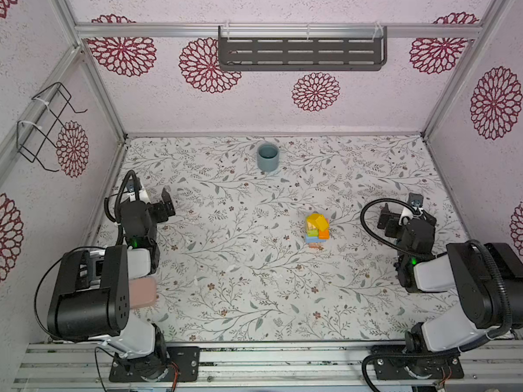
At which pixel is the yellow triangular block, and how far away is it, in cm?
(318, 221), 88.3 cm
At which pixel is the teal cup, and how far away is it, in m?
(268, 155), 1.116 m
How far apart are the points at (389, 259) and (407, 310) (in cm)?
14.0
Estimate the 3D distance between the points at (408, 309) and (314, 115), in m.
0.71
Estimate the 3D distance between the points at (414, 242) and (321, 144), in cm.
56.4
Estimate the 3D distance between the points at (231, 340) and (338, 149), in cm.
73.1
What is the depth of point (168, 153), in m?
1.19
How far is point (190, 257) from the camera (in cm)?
93.2
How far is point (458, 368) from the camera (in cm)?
74.5
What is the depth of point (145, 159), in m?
1.17
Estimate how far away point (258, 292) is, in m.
0.86
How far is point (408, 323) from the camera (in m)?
0.82
